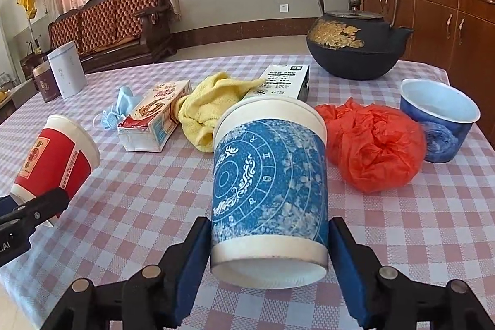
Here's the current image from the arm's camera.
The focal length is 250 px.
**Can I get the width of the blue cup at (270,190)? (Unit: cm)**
approx. 5.2cm

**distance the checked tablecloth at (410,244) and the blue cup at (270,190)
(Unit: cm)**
approx. 11.3cm

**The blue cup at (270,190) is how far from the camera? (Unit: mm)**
approx. 100mm

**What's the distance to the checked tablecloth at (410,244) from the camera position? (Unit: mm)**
approx. 143mm

